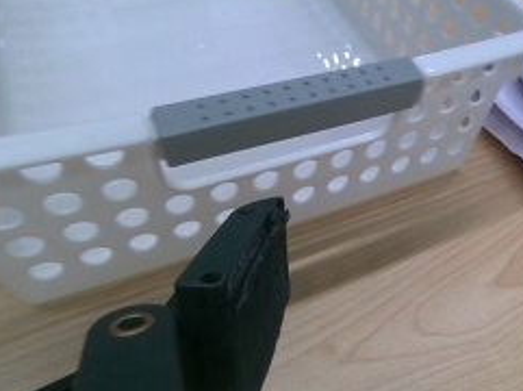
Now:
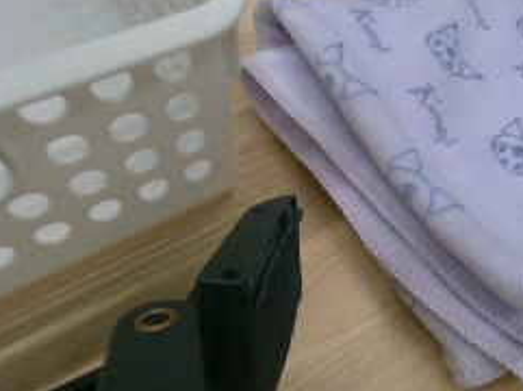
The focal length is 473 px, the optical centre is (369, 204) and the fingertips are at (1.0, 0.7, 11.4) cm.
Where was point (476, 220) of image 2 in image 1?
out of view
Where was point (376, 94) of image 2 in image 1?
out of view
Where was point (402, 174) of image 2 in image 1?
out of view
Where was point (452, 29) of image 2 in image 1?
out of view
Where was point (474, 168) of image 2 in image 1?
out of view
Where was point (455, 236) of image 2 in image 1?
out of view
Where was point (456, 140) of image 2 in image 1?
out of view
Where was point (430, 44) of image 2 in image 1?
out of view
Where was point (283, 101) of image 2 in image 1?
[504, 108]
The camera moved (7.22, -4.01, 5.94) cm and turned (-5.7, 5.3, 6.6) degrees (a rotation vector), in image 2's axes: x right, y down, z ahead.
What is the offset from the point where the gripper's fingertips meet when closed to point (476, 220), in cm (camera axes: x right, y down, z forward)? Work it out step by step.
Match in image 1: out of view, so can't triangulate
Estimated depth ~ 14.5 cm
Right of the camera = (x - centre x) * depth / focal length = (476 - 369) * 14.5 / 473 = 3.3 cm
Down from the camera = (y - centre y) * depth / focal length = (220 - 204) * 14.5 / 473 = 0.5 cm
Offset = (right, down, depth) - fingertips = (3.3, 0.5, 14.5) - (1.0, 0.7, 11.4) = (2.3, -0.2, 3.1) cm
Is that point where the fingertips would close? no
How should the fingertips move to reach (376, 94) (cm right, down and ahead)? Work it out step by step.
Match in image 1: out of view, so can't triangulate
Estimated depth ~ 16.8 cm
Right of the camera = (x - centre x) * depth / focal length = (376 - 369) * 16.8 / 473 = 0.2 cm
Down from the camera = (y - centre y) * depth / focal length = (94 - 204) * 16.8 / 473 = -3.9 cm
Offset = (right, down, depth) - fingertips = (0.2, -3.9, 16.8) - (1.0, 0.7, 11.4) = (-0.8, -4.6, 5.4) cm
Is that point where the fingertips would close? no
